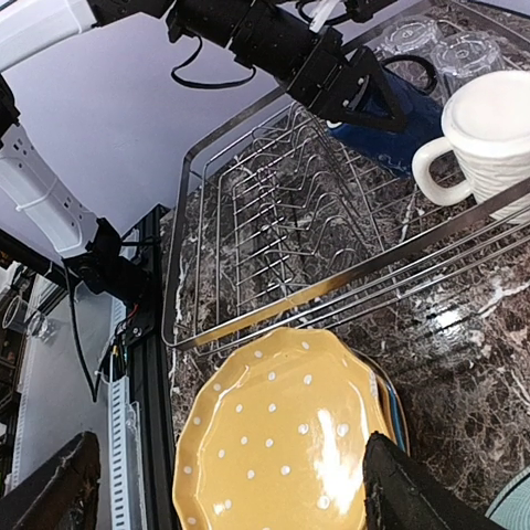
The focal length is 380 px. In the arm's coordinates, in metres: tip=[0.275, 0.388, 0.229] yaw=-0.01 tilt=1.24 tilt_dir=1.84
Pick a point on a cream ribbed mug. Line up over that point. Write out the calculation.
Cream ribbed mug: at (507, 120)
Going straight down, the gripper lands at: (414, 485)
Gap right in the picture ≈ 0.157 m
Gap up in the picture ≈ 0.182 m
Picture right, in the arm's axes = (cos(yaw), sin(yaw)) = (cos(-0.01), sin(-0.01)) = (1.000, -0.010)
Picture up, in the arm's axes = (-sin(yaw), cos(yaw)) = (0.010, 1.000)
Move = gap right · picture right + gap up · picture up = 0.157 · (1.000, -0.010) + 0.182 · (0.010, 1.000) = (0.159, 0.180) m
New position = tip + move = (0.275, 0.388) + (0.159, 0.180) = (0.434, 0.568) m
Distance to move = √(0.159² + 0.180²) = 0.240 m
Lined up before moving (within 0.02 m)? 0.240 ≥ 0.02, so no
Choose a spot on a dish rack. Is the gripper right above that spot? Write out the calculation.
Dish rack: at (281, 231)
Going straight down, the gripper lands at: (414, 485)
Gap right in the picture ≈ -0.093 m
Gap up in the picture ≈ 0.314 m
Picture right, in the arm's axes = (cos(yaw), sin(yaw)) = (cos(-0.01), sin(-0.01)) = (1.000, -0.010)
Picture up, in the arm's axes = (-sin(yaw), cos(yaw)) = (0.010, 1.000)
Move = gap right · picture right + gap up · picture up = -0.093 · (1.000, -0.010) + 0.314 · (0.010, 1.000) = (-0.090, 0.315) m
New position = tip + move = (0.275, 0.388) + (-0.090, 0.315) = (0.185, 0.703) m
Distance to move = √((-0.090)² + 0.315²) = 0.328 m
Lined up (within 0.02 m)? 0.328 ≥ 0.02, so no
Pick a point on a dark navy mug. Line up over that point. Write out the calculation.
Dark navy mug: at (391, 149)
Going straight down, the gripper lands at: (414, 485)
Gap right in the picture ≈ 0.072 m (as if seen from straight overhead; perspective puts the point's pixel left of the landing spot)
Gap up in the picture ≈ 0.254 m
Picture right, in the arm's axes = (cos(yaw), sin(yaw)) = (cos(-0.01), sin(-0.01)) = (1.000, -0.010)
Picture up, in the arm's axes = (-sin(yaw), cos(yaw)) = (0.010, 1.000)
Move = gap right · picture right + gap up · picture up = 0.072 · (1.000, -0.010) + 0.254 · (0.010, 1.000) = (0.075, 0.253) m
New position = tip + move = (0.275, 0.388) + (0.075, 0.253) = (0.350, 0.641) m
Distance to move = √(0.075² + 0.253²) = 0.264 m
Lined up before moving (within 0.02 m)? 0.264 ≥ 0.02, so no
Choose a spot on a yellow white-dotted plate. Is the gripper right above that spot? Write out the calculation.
Yellow white-dotted plate: at (281, 424)
Going straight down, the gripper lands at: (414, 485)
Gap right in the picture ≈ -0.077 m
Gap up in the picture ≈ 0.057 m
Picture right, in the arm's axes = (cos(yaw), sin(yaw)) = (cos(-0.01), sin(-0.01)) = (1.000, -0.010)
Picture up, in the arm's axes = (-sin(yaw), cos(yaw)) = (0.010, 1.000)
Move = gap right · picture right + gap up · picture up = -0.077 · (1.000, -0.010) + 0.057 · (0.010, 1.000) = (-0.076, 0.058) m
New position = tip + move = (0.275, 0.388) + (-0.076, 0.058) = (0.199, 0.446) m
Distance to move = √((-0.076)² + 0.058²) = 0.096 m
Lined up (within 0.02 m)? 0.096 ≥ 0.02, so no
